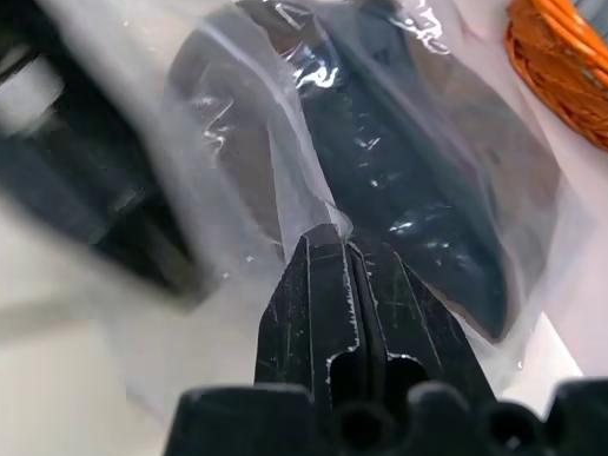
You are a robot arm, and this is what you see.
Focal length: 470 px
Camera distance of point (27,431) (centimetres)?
14.5
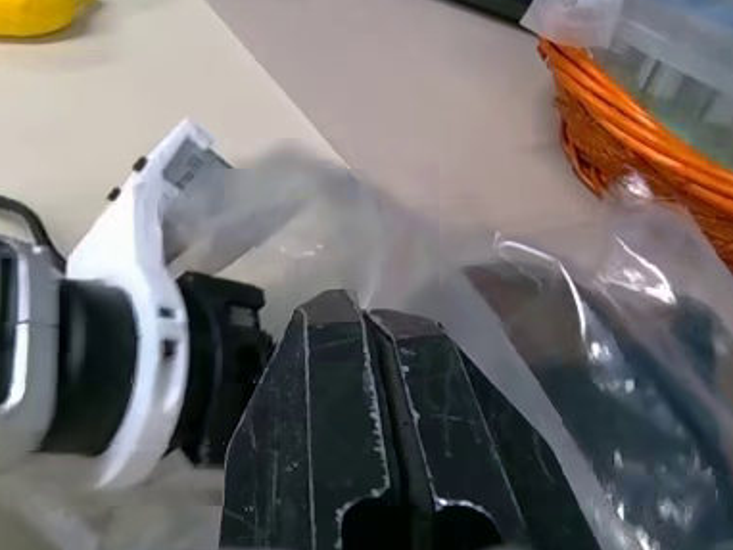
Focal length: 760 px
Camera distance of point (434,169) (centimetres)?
43.6
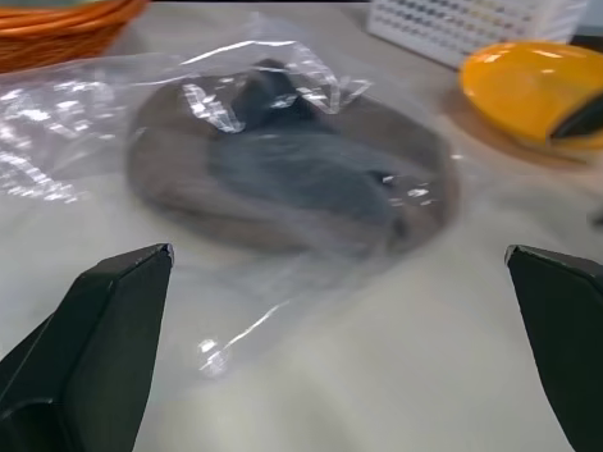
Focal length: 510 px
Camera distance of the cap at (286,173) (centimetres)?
30.5
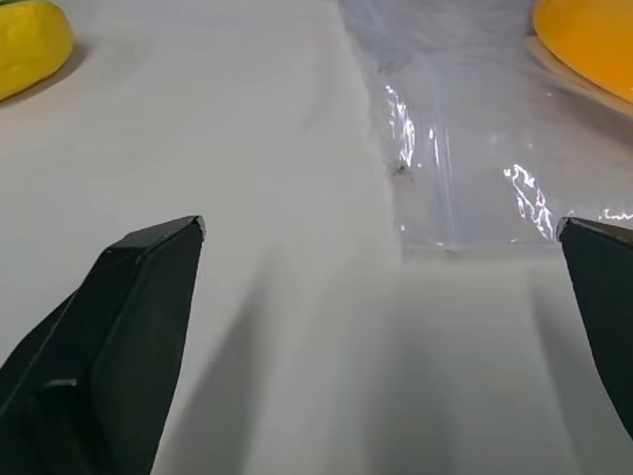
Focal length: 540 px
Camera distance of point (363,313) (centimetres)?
13.7
